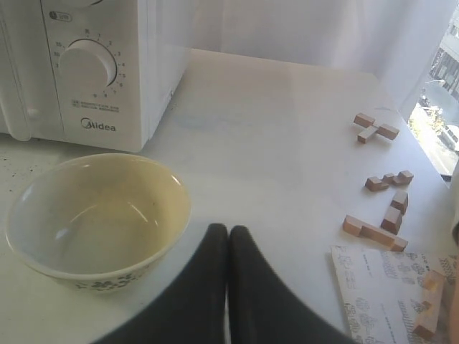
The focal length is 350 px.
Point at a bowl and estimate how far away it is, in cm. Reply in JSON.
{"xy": [97, 214], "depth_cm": 31.9}
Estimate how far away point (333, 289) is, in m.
0.292
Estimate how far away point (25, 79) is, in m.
0.338
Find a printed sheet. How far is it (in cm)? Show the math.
Location: (387, 287)
Edges: (341, 294), (440, 302)
Size in pixels = sqrt((440 - 341)**2 + (302 - 294)**2) = 99 px
Real size ~ 7.6 cm
Distance from the camera = focal length * real size / size in pixels = 350 * 7.6 / 99 = 26.9 cm
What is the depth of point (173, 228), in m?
0.290
